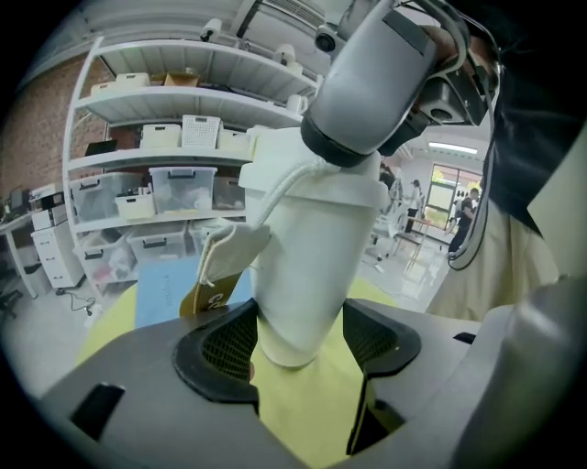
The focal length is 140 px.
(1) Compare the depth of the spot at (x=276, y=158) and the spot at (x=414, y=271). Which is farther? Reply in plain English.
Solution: The spot at (x=414, y=271), it's more distant.
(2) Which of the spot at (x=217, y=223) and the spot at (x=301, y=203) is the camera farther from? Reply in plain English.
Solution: That would be the spot at (x=217, y=223).
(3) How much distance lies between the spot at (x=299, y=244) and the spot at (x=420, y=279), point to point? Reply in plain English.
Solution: Roughly 2293 millimeters in a straight line.
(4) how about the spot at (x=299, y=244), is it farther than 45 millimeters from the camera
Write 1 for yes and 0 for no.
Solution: 1
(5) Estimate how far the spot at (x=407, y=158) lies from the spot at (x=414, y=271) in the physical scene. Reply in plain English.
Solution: About 3696 millimeters, straight-line.
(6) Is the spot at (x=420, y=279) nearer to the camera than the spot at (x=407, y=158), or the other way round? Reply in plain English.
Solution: The spot at (x=420, y=279) is nearer the lens.
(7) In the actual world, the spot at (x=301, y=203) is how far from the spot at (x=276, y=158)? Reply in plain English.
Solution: The distance is about 28 millimeters.
